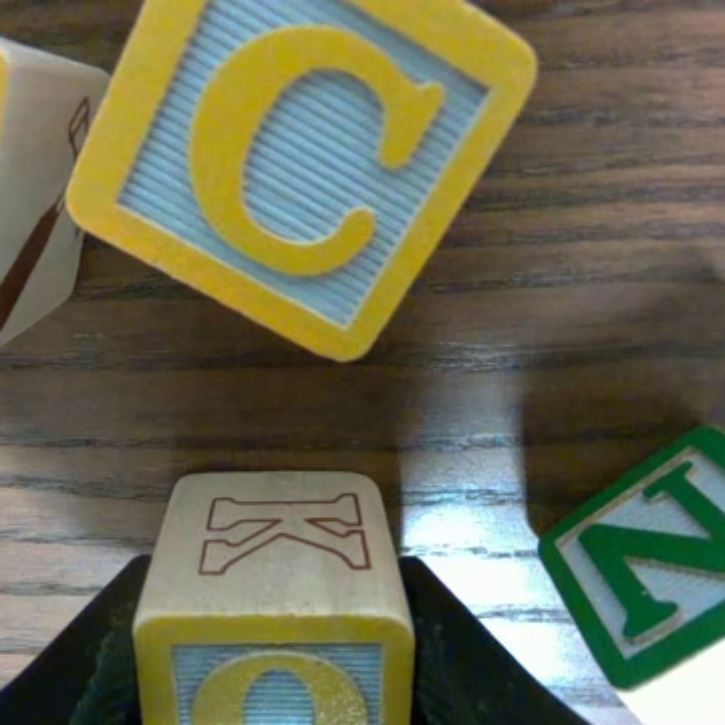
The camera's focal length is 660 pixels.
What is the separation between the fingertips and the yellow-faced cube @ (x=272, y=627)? 0.027 metres.
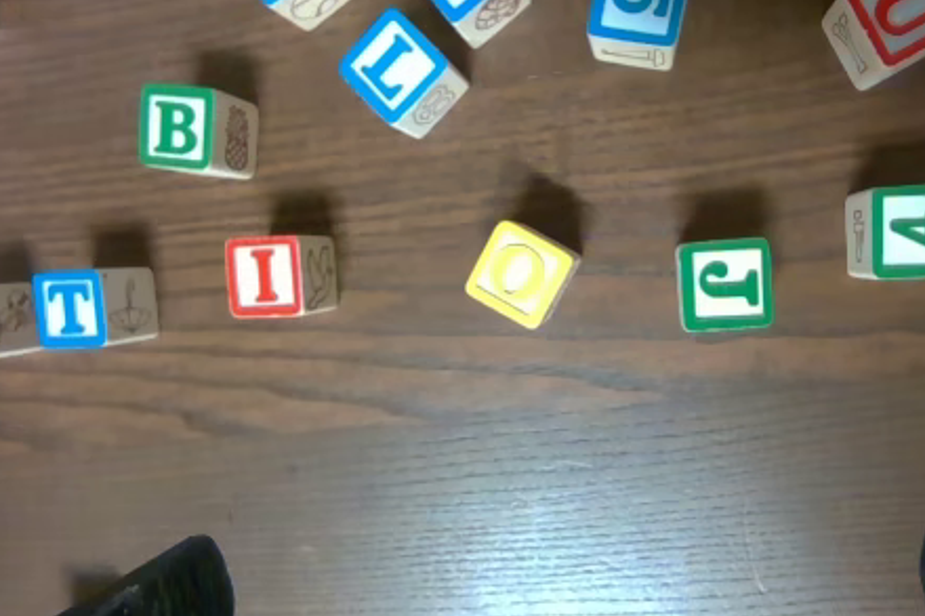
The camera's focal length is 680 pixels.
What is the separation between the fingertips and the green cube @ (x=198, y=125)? 0.231 metres.
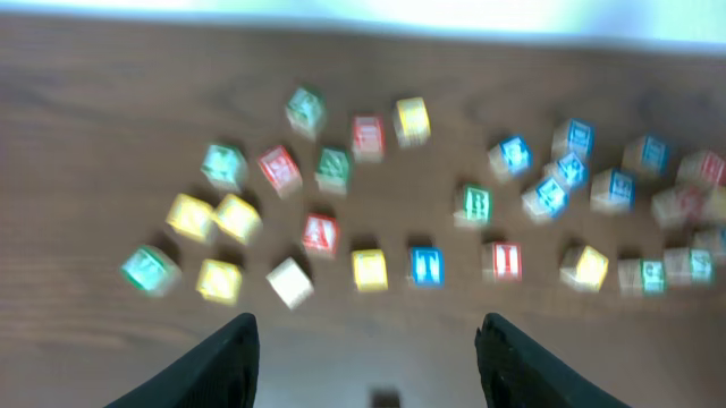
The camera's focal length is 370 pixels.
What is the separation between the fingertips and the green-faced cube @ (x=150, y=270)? 0.302 metres.
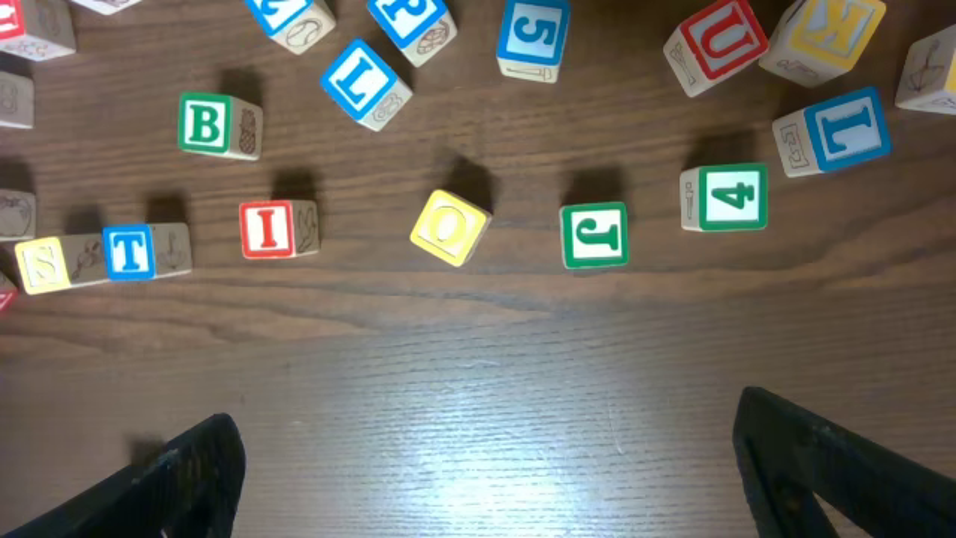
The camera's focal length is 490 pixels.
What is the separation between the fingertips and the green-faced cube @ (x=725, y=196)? 0.184 metres.
